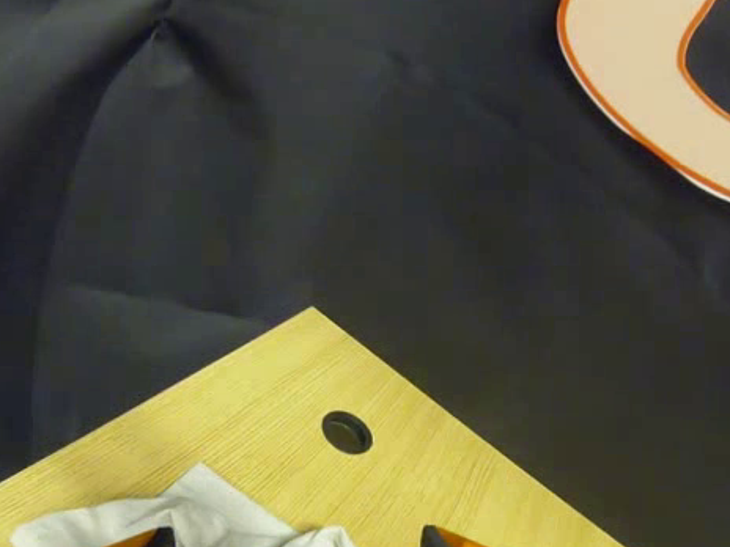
Prompt: How far from the camera would you say point [570, 462] is? Report lengths in centimetres. Tell me briefly.
Response: About 43.5 centimeters.

Prompt: For this image, determine the depth of point [571, 392]. Report lengths in centimetres. Tell me briefly.
Response: 41.5 centimeters from the camera.

Prompt: distance from camera to point [553, 371]? Report lengths in centimetres. Tell me briefly.
Response: Looks like 41.9 centimeters.

Prompt: Tell me how far into the scene point [480, 461] sits, measured from the camera. Report lengths in centimetres. Answer in a sentence.
Response: I'd estimate 45.9 centimeters.

Prompt: Say how far point [453, 411] is from point [553, 371]. Report lengths in centimetres. Tell me briefly.
Response: Looks like 11.9 centimeters.

Prompt: I need to know which is nearer the camera, point [453, 411] or point [609, 458]. Answer in a sentence.
Response: Point [609, 458] is the nearer one.

